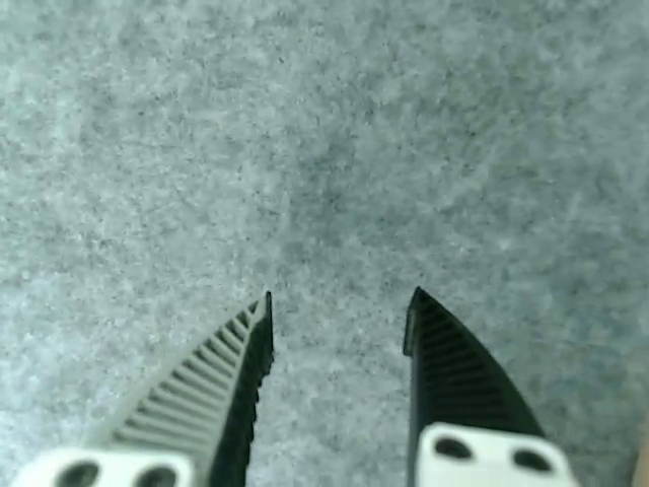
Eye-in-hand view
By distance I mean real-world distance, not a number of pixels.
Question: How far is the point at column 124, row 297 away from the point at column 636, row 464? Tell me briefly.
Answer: About 16.1 cm.

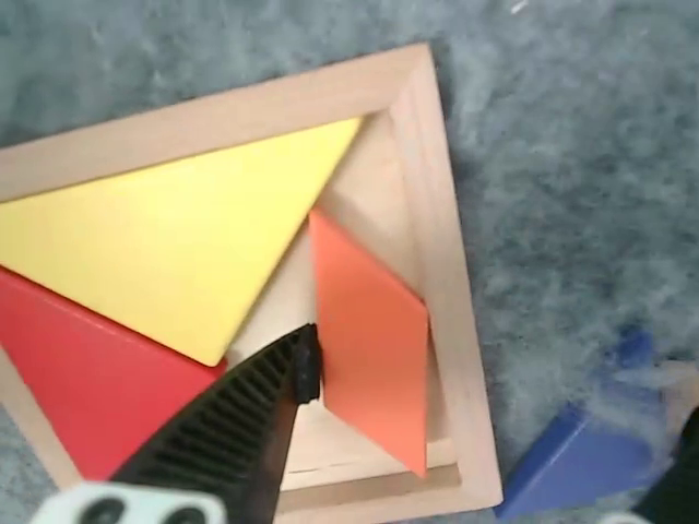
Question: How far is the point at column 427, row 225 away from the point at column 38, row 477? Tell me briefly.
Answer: About 14.5 cm.

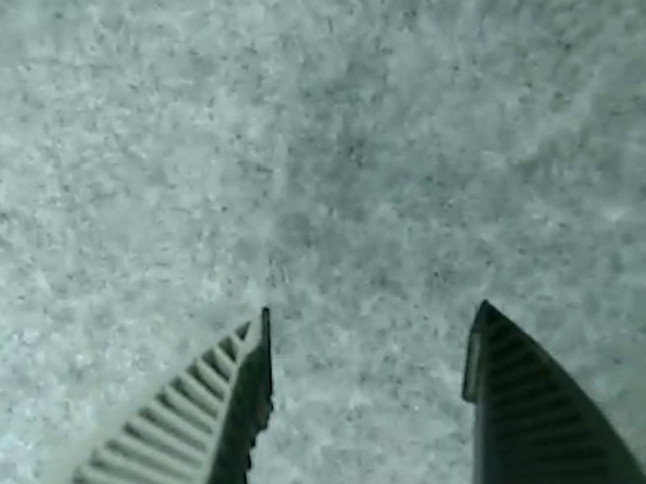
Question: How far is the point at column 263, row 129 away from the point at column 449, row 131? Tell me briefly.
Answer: About 3.3 cm.

